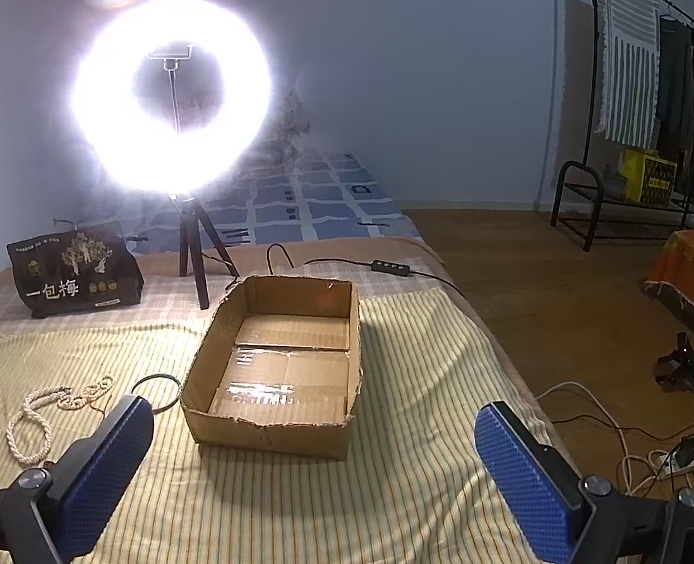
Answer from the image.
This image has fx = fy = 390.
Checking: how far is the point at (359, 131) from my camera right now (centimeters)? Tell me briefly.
Seen from the camera, the point at (359, 131) lies at a depth of 181.8cm.
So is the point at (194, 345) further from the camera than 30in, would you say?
Nope.
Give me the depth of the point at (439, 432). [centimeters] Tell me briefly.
The z-distance from the camera to the point at (439, 432) is 40.7cm.
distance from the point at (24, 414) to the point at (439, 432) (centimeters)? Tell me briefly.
The point at (439, 432) lies at a distance from the point at (24, 414) of about 52.9cm.
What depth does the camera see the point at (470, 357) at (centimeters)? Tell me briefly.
The camera sees the point at (470, 357) at a depth of 50.6cm.
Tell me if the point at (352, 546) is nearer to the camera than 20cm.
Nope.
